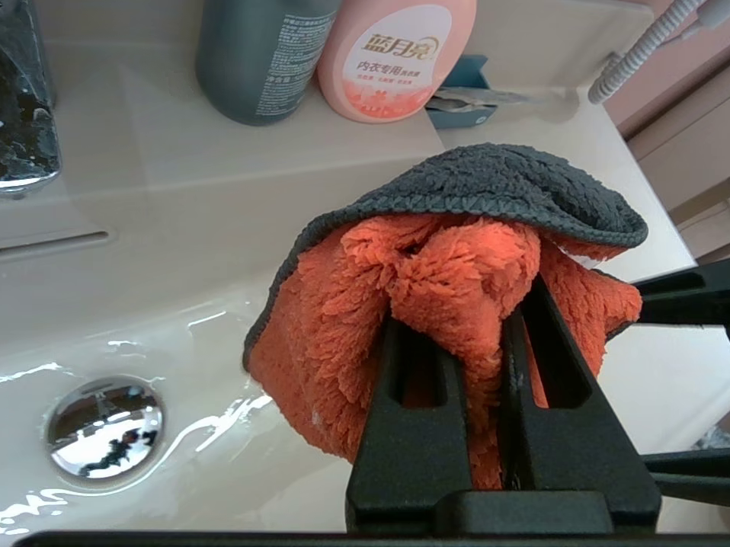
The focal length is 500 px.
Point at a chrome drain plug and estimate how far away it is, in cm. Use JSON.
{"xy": [104, 427], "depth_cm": 36.9}
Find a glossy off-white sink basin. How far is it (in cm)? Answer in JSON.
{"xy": [164, 251], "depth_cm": 37.2}
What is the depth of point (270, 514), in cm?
38.3
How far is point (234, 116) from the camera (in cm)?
36.0
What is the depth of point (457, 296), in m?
0.088
